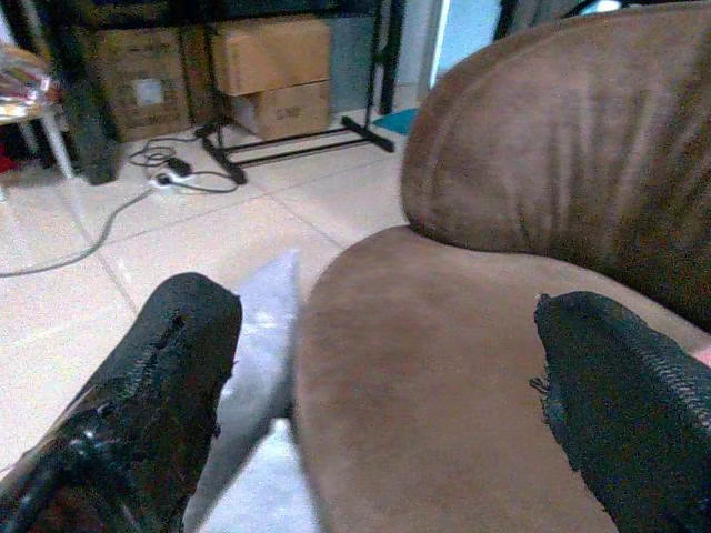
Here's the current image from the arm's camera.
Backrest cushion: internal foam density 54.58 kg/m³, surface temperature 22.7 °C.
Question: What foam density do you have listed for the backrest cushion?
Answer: The listed foam density of the backrest cushion is 54.58 kg/m³.

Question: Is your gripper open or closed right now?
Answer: My gripper is open, with a wide gap between its two dark fingers.

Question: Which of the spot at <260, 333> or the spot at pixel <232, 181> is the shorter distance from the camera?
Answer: The spot at <260, 333> is in front.

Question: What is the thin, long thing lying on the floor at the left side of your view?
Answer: It is a grey cable running across the tiles.

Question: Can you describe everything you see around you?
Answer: I'm looking over a brown, soft-looking padded seat with a rounded back, and there are pale grey, fabric-like items beside it on the left. Behind it is a shiny light tiled floor with a cable running across it. Further back there are cardboard boxes and a black metal frame with feet on the floor.

